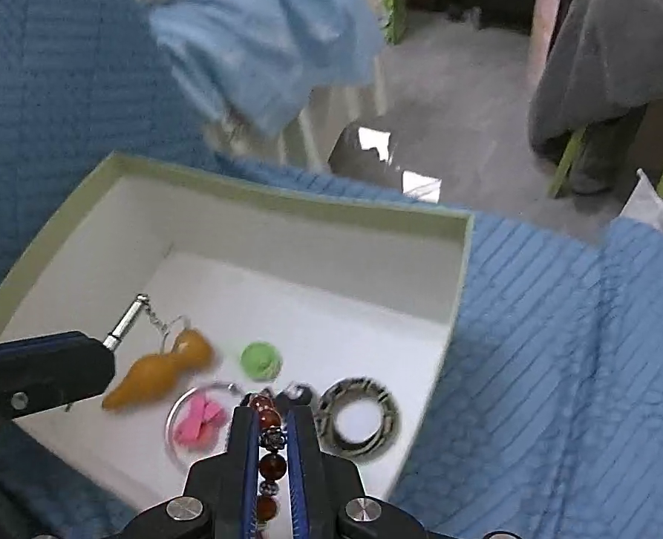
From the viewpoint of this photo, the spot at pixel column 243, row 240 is 29.8 cm away.
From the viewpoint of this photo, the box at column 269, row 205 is 24.9 cm away.
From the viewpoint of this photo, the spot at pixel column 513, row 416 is 25.4 cm away.
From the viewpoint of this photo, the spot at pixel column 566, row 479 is 22.4 cm away.
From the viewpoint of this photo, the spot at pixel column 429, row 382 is 27.2 cm away.
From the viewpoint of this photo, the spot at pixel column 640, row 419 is 23.9 cm away.
